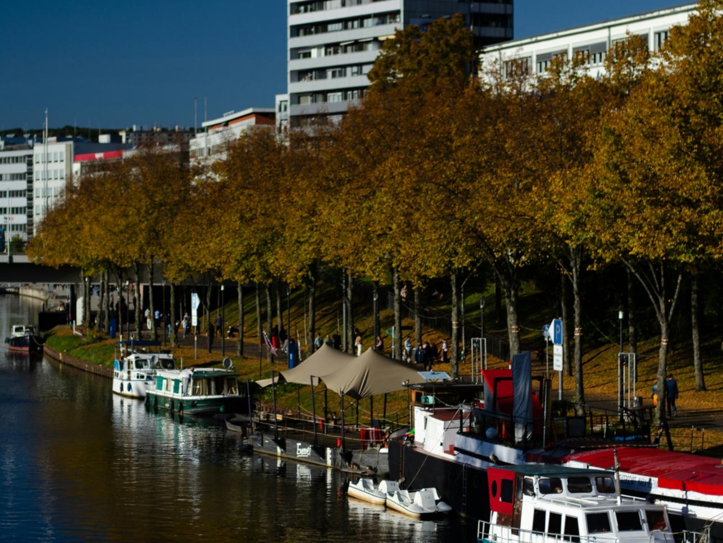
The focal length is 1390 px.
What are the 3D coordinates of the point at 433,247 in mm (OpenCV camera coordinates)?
(3787, -1243, 72798)

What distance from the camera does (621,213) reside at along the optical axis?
59.9 meters

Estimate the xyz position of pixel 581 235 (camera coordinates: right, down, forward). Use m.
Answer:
(9.80, -1.58, 61.84)

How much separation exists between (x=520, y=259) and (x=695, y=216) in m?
17.1

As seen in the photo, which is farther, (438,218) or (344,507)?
(438,218)

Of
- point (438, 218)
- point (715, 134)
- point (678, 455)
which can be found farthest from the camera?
point (438, 218)

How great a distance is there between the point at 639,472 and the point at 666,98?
65.7 feet

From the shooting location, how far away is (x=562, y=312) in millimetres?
77358

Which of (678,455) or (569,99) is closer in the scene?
(678,455)

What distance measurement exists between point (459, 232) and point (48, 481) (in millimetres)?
23656

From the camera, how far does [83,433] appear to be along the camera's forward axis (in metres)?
78.8

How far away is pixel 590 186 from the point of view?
201 ft

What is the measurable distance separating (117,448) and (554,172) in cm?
2698

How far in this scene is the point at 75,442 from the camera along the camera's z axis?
75150 mm

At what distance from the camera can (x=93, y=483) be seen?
6211 cm

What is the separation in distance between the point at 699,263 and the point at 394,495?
1624 centimetres

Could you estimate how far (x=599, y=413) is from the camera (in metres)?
63.6

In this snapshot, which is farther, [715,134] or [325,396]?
[325,396]

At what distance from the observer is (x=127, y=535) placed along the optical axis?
5126cm

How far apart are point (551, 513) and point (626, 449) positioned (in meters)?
6.31

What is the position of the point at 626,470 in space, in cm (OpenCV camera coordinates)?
(842, 632, 4410)

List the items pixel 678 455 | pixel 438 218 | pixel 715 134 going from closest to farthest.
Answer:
pixel 678 455, pixel 715 134, pixel 438 218

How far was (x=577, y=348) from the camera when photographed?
67.7m
